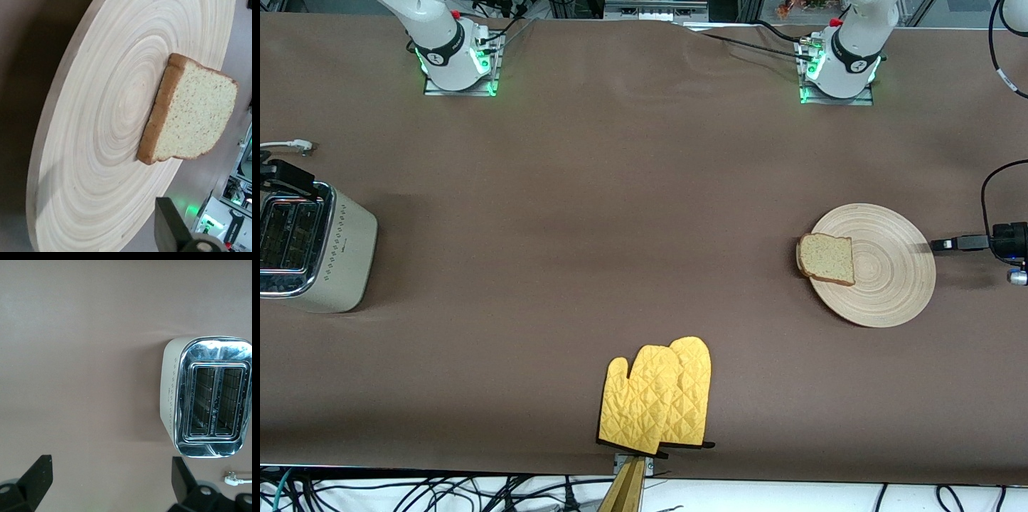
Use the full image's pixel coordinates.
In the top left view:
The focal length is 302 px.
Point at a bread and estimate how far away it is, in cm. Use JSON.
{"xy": [194, 109], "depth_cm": 32.9}
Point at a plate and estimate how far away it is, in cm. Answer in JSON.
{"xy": [103, 133], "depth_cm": 24.9}
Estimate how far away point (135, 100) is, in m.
0.280
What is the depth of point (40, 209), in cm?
16.3
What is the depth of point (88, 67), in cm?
17.5
